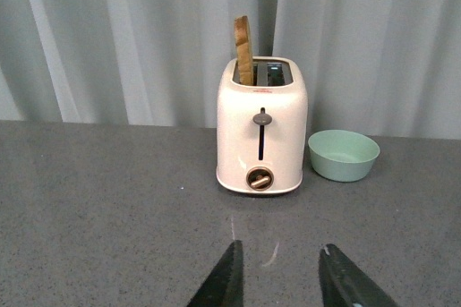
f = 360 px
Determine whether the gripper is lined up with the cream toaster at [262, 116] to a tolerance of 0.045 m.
no
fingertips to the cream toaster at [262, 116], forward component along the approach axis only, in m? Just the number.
0.351
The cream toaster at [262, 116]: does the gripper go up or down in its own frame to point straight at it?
down
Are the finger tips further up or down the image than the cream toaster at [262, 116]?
down
